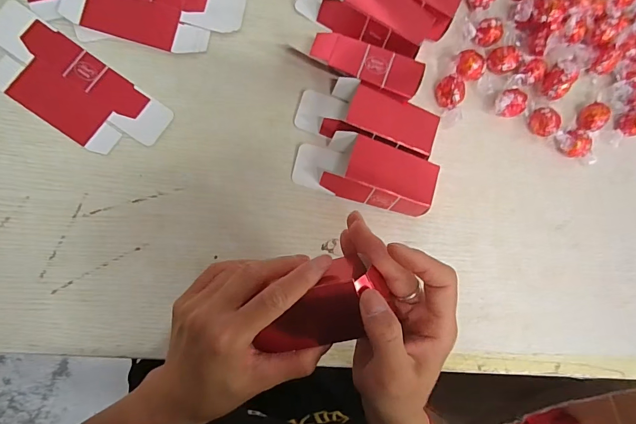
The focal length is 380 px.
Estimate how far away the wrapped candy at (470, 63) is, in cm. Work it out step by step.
Edges: (470, 49), (470, 81)
Real size ~ 3.4 cm
Size in pixels = 81 - 49 = 32 px
Depth = focal length * real size / size in pixels = 380 * 3.4 / 32 = 40.4 cm
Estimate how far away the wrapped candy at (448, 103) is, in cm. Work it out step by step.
Edges: (450, 74), (450, 126)
Real size ~ 5.5 cm
Size in pixels = 126 - 74 = 52 px
Depth = focal length * real size / size in pixels = 380 * 5.5 / 52 = 40.2 cm
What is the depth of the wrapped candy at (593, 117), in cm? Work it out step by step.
Edges: (576, 118), (610, 118)
Real size ~ 3.8 cm
Size in pixels = 610 - 576 = 34 px
Depth = focal length * real size / size in pixels = 380 * 3.8 / 34 = 42.5 cm
